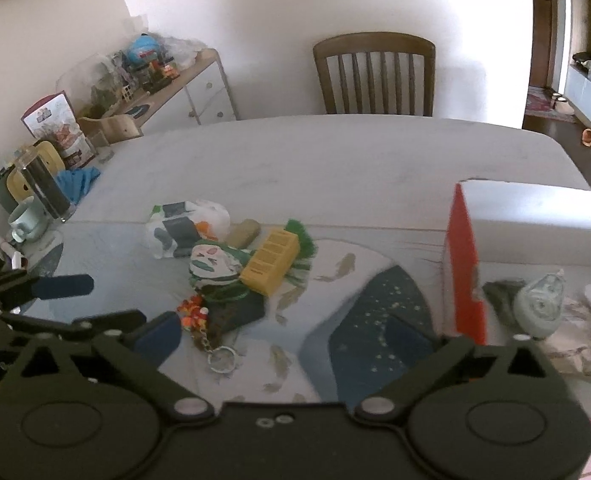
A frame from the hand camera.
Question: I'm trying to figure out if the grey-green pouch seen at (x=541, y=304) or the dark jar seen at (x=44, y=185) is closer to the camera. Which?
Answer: the grey-green pouch

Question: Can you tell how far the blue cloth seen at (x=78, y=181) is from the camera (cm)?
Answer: approximately 60.4 centimetres

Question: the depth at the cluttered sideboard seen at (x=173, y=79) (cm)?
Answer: approximately 100.4 centimetres

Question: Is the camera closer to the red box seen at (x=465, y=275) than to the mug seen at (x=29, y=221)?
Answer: yes

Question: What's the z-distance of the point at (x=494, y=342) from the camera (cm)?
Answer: approximately 25.1 centimetres

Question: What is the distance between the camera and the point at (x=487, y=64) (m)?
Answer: approximately 0.938 metres

